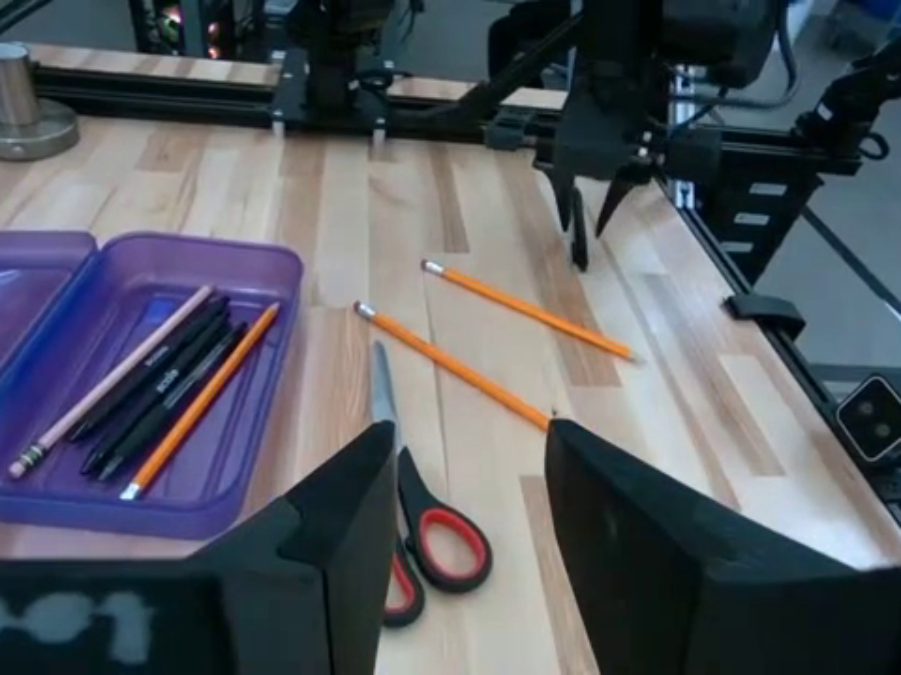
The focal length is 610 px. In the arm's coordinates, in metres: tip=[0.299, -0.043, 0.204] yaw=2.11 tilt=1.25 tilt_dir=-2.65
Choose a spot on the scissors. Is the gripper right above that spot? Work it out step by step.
Scissors: at (428, 535)
Spot straight below the gripper: below the image
Gap right in the image ≈ 0.018 m
Gap up in the image ≈ 0.115 m
Image right, in the arm's axes = (cos(yaw), sin(yaw)) = (cos(2.11), sin(2.11)) = (-0.513, 0.858)
Image up, in the arm's axes = (-sin(yaw), cos(yaw)) = (-0.858, -0.513)
Move = gap right · image right + gap up · image up = 0.018 · (-0.513, 0.858) + 0.115 · (-0.858, -0.513) = (-0.108, -0.044) m
Goal = tip + move = (0.299, -0.043) + (-0.108, -0.044) = (0.191, -0.087) m
Length of the move = √((-0.108)² + (-0.044)²) = 0.117 m
Lined up (within 0.02 m)? 0.117 ≥ 0.02, so no
